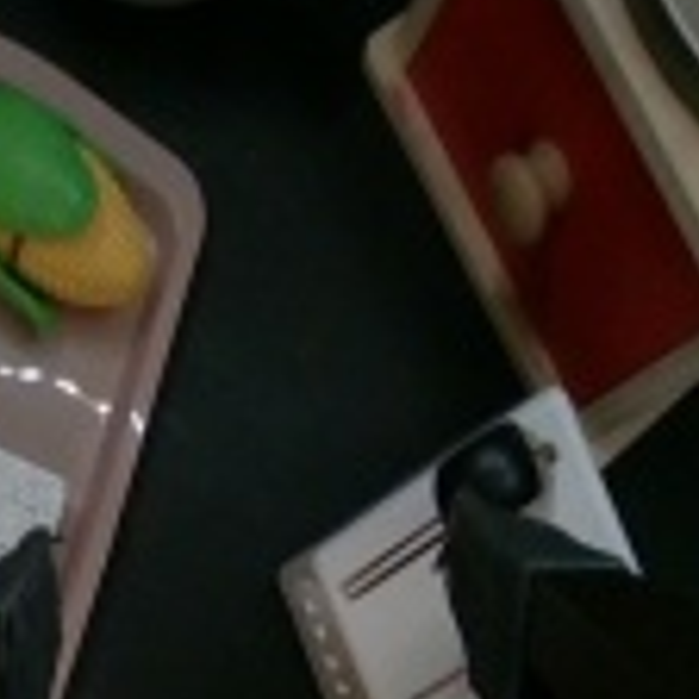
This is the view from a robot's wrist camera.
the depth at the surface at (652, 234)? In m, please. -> Close to 0.32 m.
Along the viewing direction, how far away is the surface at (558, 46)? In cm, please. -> I'd estimate 32 cm.
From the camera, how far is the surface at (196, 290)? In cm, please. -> 36 cm from the camera.
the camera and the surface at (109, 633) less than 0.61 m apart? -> Yes.
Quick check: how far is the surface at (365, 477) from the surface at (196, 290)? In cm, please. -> 8 cm
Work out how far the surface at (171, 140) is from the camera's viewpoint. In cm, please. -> It's about 37 cm away.
